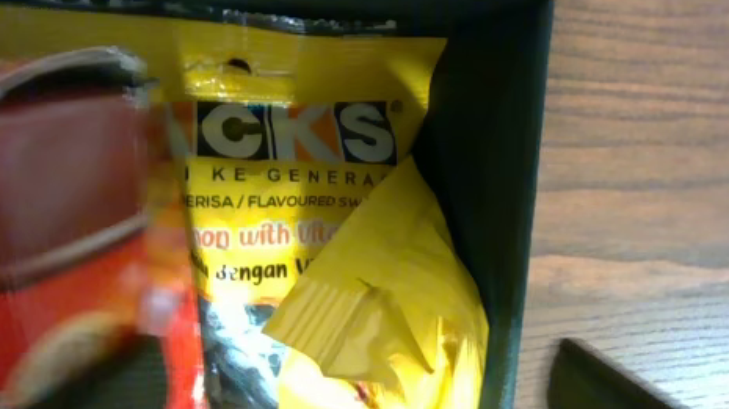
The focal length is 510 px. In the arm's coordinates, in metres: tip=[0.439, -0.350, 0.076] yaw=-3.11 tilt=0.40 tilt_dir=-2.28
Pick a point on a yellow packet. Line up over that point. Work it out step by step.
Yellow packet: pixel (377, 322)
Where the gripper would land: (335, 343)
Offset right in the image ~ 0.009 m
Offset up in the image ~ 0.004 m
Image right, in the arm's axes = (cos(yaw), sin(yaw)) = (cos(-3.11), sin(-3.11)) = (-1.000, -0.032)
Image up, in the arm's axes = (-sin(yaw), cos(yaw)) = (0.032, -1.000)
Move = offset right * image right + offset up * image up = 0.009 * (-1.000, -0.032) + 0.004 * (0.032, -1.000) = (-0.009, -0.004) m
Goal = tip + move = (0.439, -0.350) + (-0.009, -0.004) = (0.430, -0.354) m
Length of the move = sqrt((-0.009)**2 + (-0.004)**2) = 0.010 m
Lined up already (within 0.02 m)? 0.010 < 0.02, so yes
